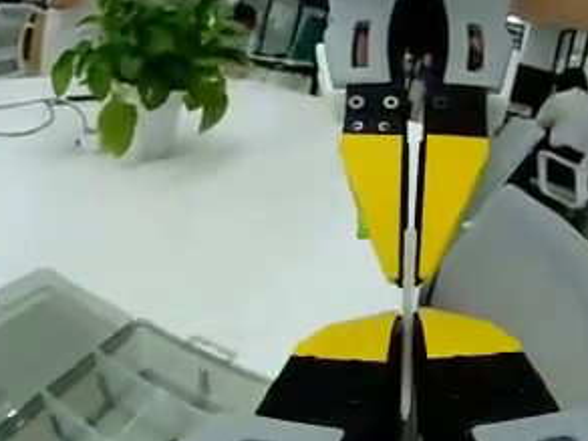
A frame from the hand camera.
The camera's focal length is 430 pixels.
What's the depth of the surface at (369, 162) in this frame?
Options: 7 centimeters | 13 centimeters
13 centimeters
Quick one: the surface at (327, 129) or the surface at (546, 160), which is farther out from the camera?
Options: the surface at (546, 160) | the surface at (327, 129)
the surface at (546, 160)
What's the depth of the surface at (141, 301) in this frame?
Options: 38 centimeters | 55 centimeters
38 centimeters
Estimate how far from the lens the surface at (444, 395) is.
Options: 8 centimeters | 2 centimeters | 4 centimeters
8 centimeters
